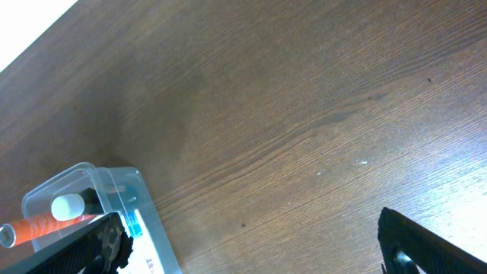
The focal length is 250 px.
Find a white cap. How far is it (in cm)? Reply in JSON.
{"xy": [68, 204], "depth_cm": 29.5}
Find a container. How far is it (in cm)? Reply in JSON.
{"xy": [117, 183], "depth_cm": 33.7}
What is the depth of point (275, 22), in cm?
34.4
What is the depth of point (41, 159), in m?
0.458
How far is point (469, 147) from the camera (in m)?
0.281
